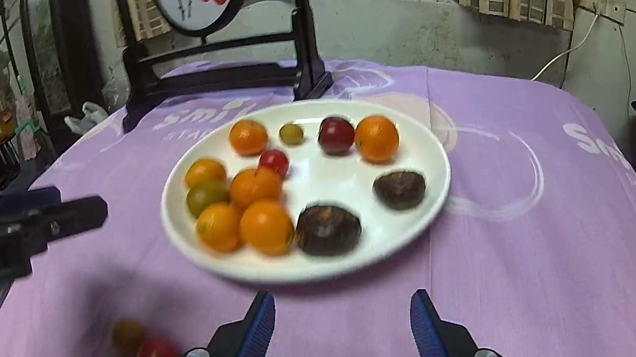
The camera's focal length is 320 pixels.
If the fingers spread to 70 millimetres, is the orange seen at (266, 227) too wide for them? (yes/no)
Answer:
no
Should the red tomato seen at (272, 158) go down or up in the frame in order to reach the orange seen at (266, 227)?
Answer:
down
